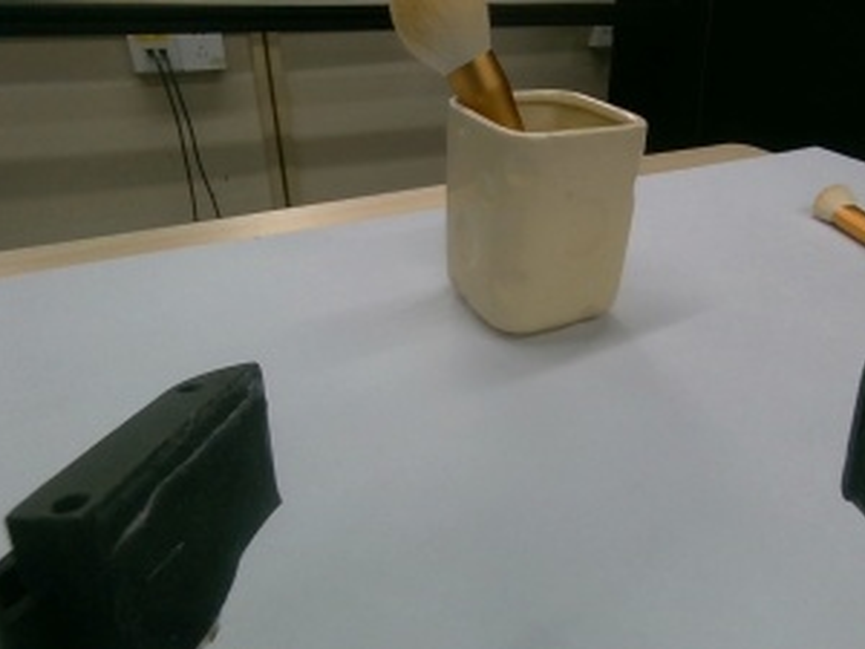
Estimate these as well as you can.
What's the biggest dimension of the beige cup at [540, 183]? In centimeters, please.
Around 13.3 centimetres, longest side.
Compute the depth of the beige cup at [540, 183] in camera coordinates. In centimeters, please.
Roughly 28.3 centimetres.
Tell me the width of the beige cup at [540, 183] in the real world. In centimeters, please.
Around 9.4 centimetres across.
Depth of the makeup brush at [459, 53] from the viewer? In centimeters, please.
It's 29.3 centimetres away.
